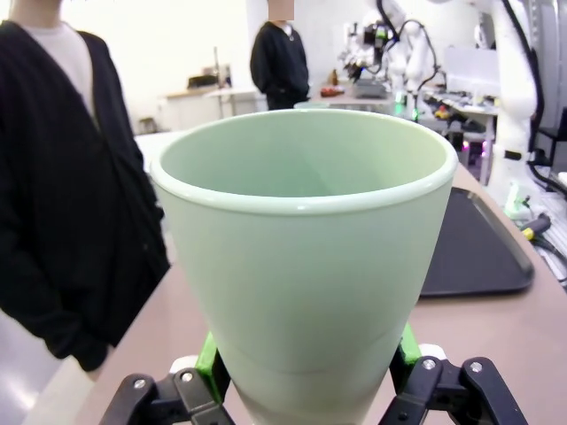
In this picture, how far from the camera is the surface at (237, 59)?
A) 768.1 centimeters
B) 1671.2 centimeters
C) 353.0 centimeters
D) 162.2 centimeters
C
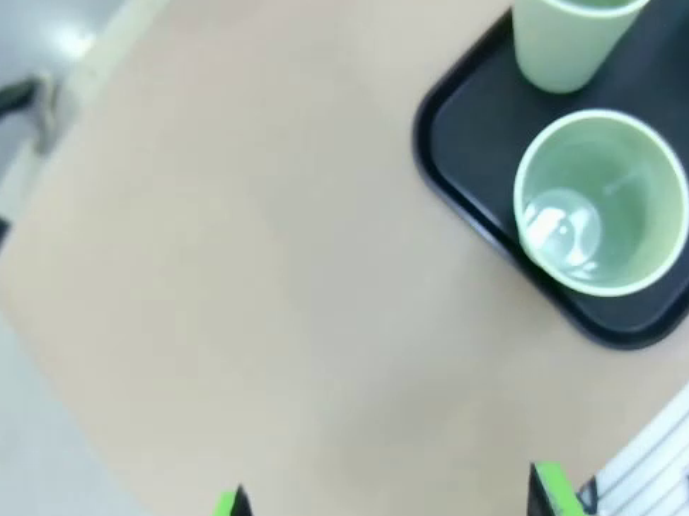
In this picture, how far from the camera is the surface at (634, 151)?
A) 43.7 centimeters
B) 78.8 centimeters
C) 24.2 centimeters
C
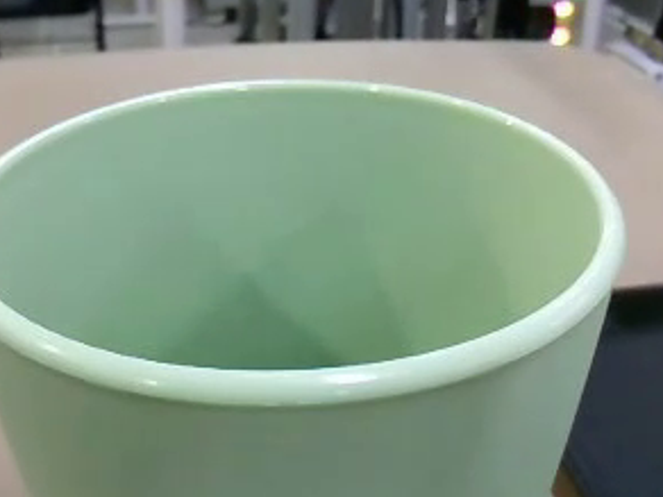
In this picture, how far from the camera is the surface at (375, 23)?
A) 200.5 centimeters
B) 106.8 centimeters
A
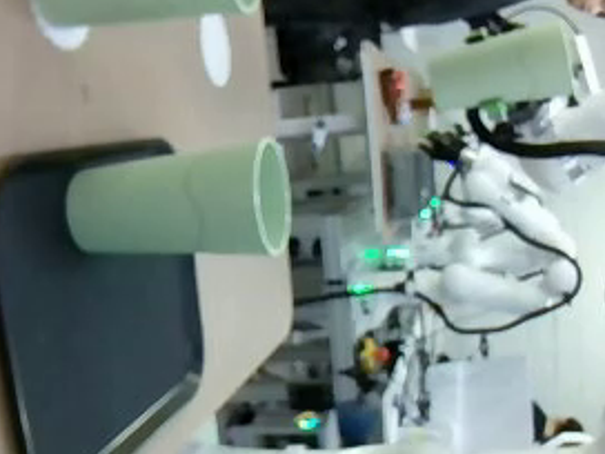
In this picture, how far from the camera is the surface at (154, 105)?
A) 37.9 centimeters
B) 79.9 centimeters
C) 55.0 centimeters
B
